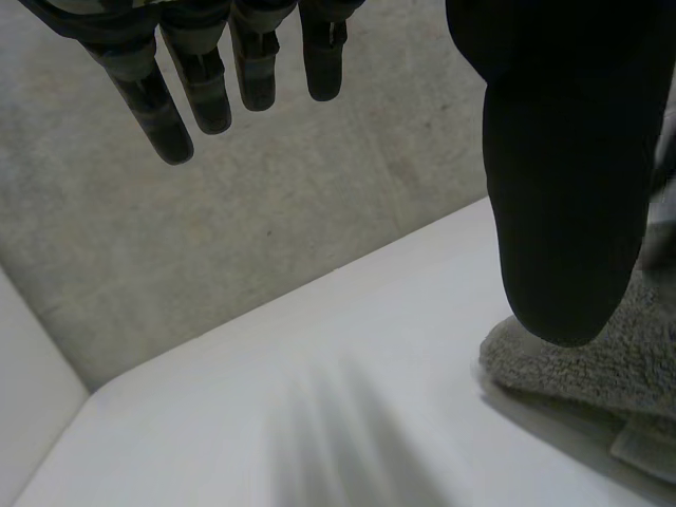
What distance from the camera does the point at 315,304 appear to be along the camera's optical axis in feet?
1.91

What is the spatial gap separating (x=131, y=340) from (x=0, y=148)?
322 mm

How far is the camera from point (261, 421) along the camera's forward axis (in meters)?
0.37

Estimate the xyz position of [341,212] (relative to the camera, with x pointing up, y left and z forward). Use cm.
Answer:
(7.2, -0.4, 67.6)

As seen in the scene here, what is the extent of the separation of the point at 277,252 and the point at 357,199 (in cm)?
15.7

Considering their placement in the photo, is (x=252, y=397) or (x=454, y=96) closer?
(x=252, y=397)

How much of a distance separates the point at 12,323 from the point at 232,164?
0.37 m

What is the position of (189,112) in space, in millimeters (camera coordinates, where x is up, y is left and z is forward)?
(209, 215, 595)

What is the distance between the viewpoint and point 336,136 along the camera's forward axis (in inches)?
25.58

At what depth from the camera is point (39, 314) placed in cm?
61.1

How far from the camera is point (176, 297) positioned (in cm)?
64.8

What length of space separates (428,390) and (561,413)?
9.7cm

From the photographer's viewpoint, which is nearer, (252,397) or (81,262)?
(252,397)

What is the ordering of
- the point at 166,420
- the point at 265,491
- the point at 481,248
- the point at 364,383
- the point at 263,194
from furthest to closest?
the point at 263,194
the point at 481,248
the point at 166,420
the point at 364,383
the point at 265,491

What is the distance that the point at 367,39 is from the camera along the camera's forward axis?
63.0cm

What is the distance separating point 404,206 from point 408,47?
0.818 ft

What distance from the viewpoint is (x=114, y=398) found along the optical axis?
1.860 feet

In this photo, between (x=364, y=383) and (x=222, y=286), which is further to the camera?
(x=222, y=286)

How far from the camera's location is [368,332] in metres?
0.45

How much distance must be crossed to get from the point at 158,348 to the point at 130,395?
0.362 ft

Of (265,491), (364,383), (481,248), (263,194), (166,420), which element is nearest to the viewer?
(265,491)

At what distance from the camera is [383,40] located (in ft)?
2.08

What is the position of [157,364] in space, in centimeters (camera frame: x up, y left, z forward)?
(-16.3, 27.4, 62.4)
